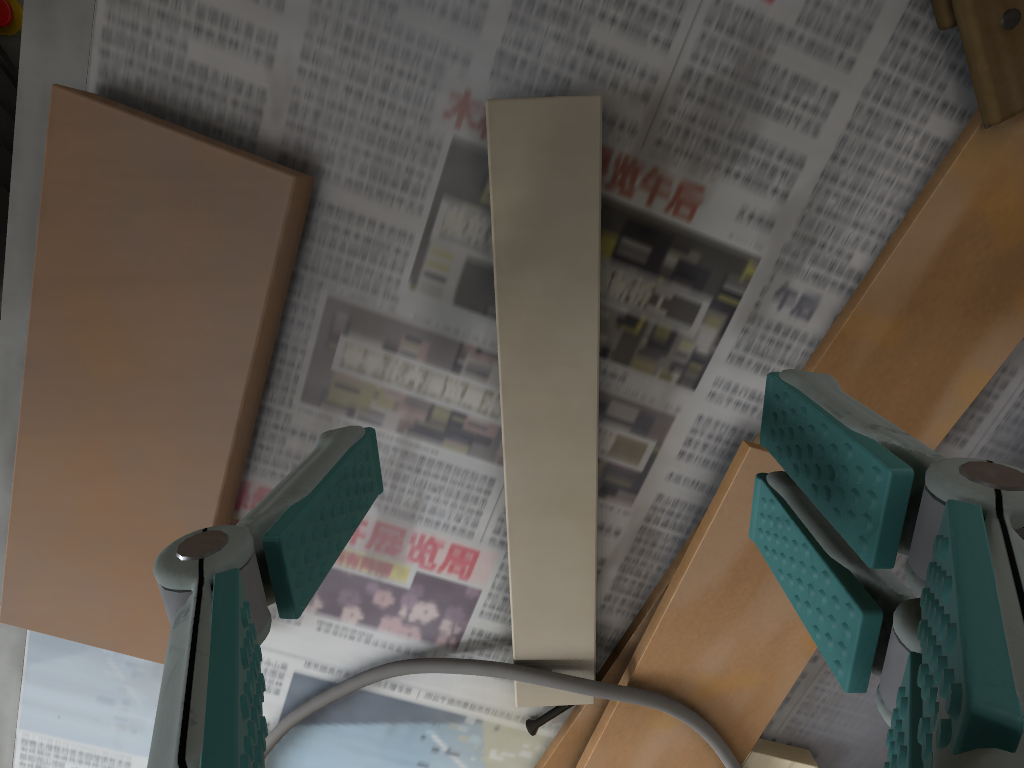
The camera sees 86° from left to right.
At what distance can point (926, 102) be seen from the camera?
0.176 m

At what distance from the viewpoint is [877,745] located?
26.8 centimetres

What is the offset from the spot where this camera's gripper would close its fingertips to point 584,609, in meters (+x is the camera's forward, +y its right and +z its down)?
(0.095, 0.018, 0.070)

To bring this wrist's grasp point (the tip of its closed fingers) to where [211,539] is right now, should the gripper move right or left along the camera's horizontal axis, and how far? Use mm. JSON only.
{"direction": "left", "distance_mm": 63}

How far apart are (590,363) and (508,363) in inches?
1.12

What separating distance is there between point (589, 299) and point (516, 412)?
4.7 cm

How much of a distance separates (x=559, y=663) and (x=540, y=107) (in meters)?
0.213

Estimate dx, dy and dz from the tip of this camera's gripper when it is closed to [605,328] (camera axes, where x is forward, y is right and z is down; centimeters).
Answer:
(7.0, 2.2, -4.2)

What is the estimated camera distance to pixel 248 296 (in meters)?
0.174

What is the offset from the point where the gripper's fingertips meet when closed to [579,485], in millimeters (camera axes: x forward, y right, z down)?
(77, 13, 16)

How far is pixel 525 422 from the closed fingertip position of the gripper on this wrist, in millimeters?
69

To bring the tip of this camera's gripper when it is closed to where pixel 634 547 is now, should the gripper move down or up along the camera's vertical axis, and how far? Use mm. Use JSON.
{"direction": "down", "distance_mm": 46}

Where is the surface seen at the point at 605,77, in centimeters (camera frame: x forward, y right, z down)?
(17.2, 2.9, -9.6)

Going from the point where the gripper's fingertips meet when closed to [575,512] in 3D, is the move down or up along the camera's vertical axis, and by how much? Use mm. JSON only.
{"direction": "down", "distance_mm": 27}

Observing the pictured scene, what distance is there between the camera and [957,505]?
0.235 ft

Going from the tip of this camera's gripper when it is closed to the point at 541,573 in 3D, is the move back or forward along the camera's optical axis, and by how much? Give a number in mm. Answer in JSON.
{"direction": "forward", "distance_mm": 89}

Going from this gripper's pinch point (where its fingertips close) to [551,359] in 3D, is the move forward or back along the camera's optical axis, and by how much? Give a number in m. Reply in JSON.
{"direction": "forward", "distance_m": 0.060}

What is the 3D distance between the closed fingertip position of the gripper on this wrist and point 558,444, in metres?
0.071

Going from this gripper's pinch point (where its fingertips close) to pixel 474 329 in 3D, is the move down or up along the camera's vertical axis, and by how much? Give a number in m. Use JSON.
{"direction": "up", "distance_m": 0.042}

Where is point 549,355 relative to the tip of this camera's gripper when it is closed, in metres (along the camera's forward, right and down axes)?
(0.060, 0.001, -0.032)
